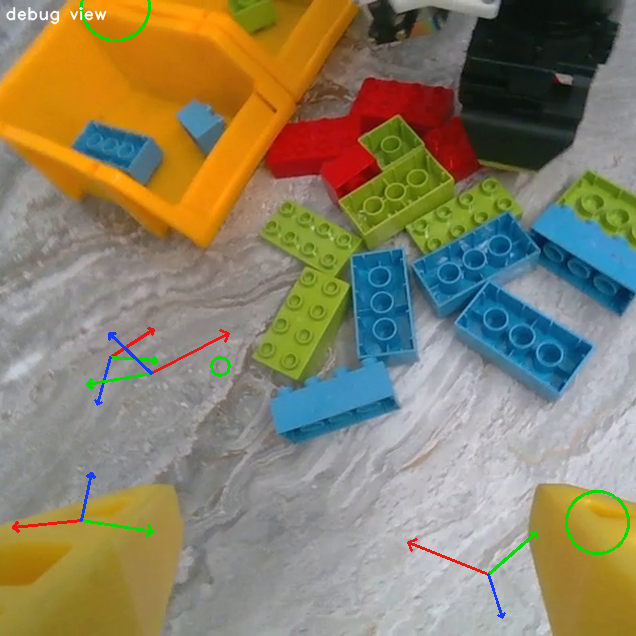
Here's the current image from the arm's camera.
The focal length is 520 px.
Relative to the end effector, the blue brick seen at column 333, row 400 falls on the left.
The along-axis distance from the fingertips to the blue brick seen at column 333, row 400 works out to 6.0 inches.
